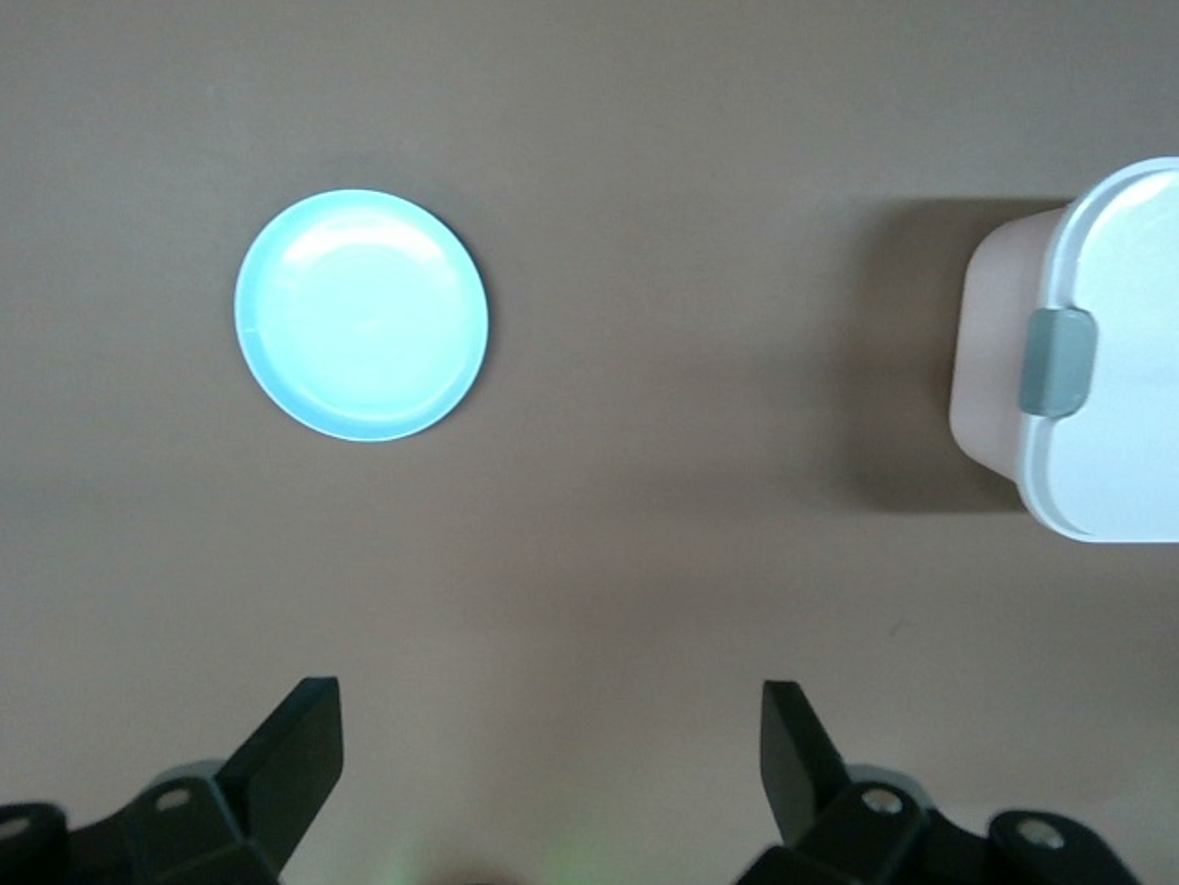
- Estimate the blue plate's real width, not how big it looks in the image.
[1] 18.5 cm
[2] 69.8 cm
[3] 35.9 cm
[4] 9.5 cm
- 1
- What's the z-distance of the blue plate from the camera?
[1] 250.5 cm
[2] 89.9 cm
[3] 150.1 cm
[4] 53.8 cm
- 4
